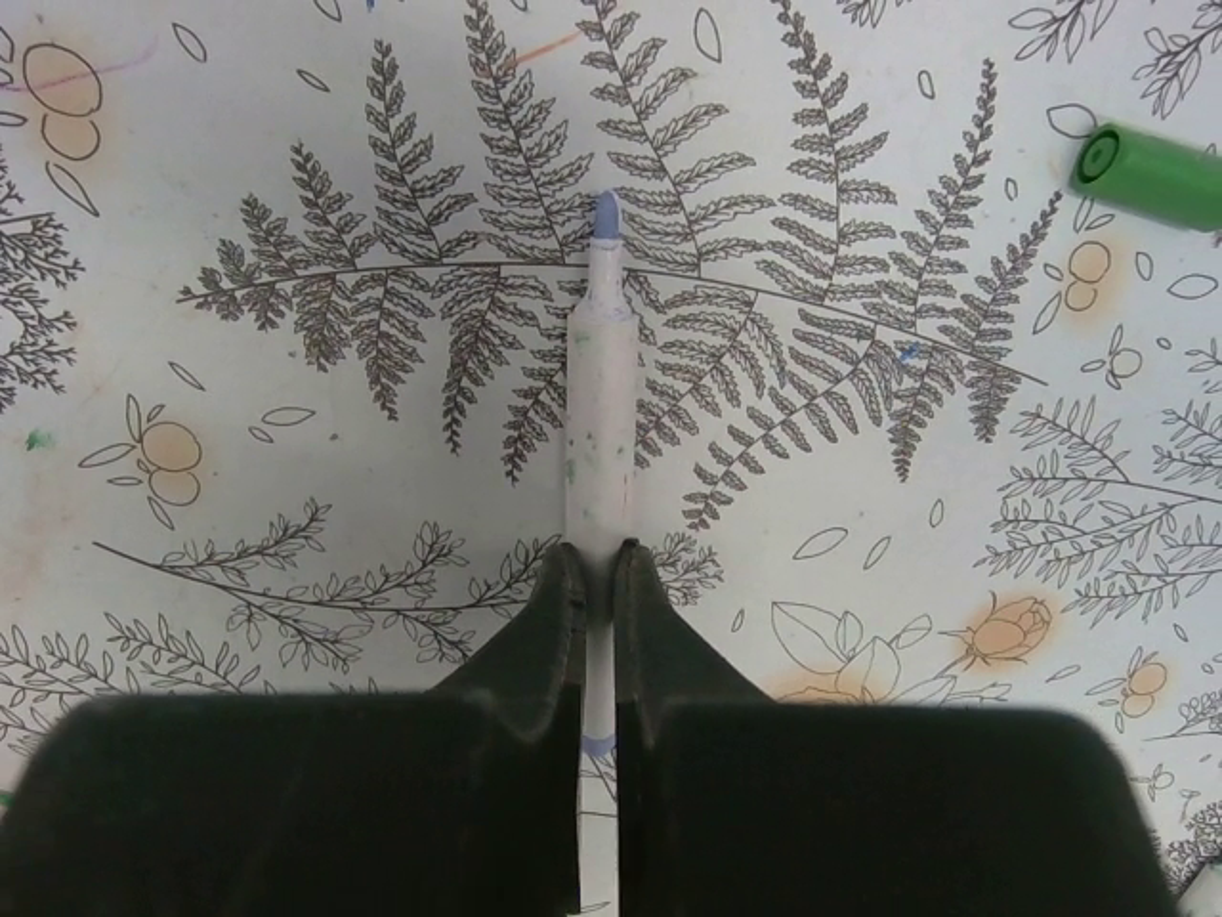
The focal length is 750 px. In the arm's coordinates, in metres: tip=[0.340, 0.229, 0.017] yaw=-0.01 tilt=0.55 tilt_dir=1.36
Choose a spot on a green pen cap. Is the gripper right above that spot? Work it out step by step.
Green pen cap: pixel (1161, 178)
Going straight down, the gripper lands at: (602, 552)
Offset right in the picture ≈ 0.099 m
Offset up in the picture ≈ 0.072 m
Picture right, in the arm's axes = (cos(yaw), sin(yaw)) = (cos(-0.01), sin(-0.01)) = (1.000, -0.010)
Picture up, in the arm's axes = (-sin(yaw), cos(yaw)) = (0.010, 1.000)
Move = offset right · picture right + offset up · picture up = 0.099 · (1.000, -0.010) + 0.072 · (0.010, 1.000) = (0.100, 0.071) m
New position = tip + move = (0.340, 0.229) + (0.100, 0.071) = (0.440, 0.300) m
Distance to move = √(0.100² + 0.071²) = 0.123 m
Lined up (within 0.02 m)? 0.123 ≥ 0.02, so no
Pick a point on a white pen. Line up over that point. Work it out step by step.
White pen: pixel (598, 449)
Going straight down, the gripper lands at: (602, 552)
Offset right in the picture ≈ -0.001 m
Offset up in the picture ≈ 0.024 m
Picture right, in the arm's axes = (cos(yaw), sin(yaw)) = (cos(-0.01), sin(-0.01)) = (1.000, -0.010)
Picture up, in the arm's axes = (-sin(yaw), cos(yaw)) = (0.010, 1.000)
Move = offset right · picture right + offset up · picture up = -0.001 · (1.000, -0.010) + 0.024 · (0.010, 1.000) = (-0.001, 0.024) m
New position = tip + move = (0.340, 0.229) + (-0.001, 0.024) = (0.339, 0.253) m
Distance to move = √((-0.001)² + 0.024²) = 0.024 m
Lined up before moving (within 0.02 m)? 0.024 ≥ 0.02, so no
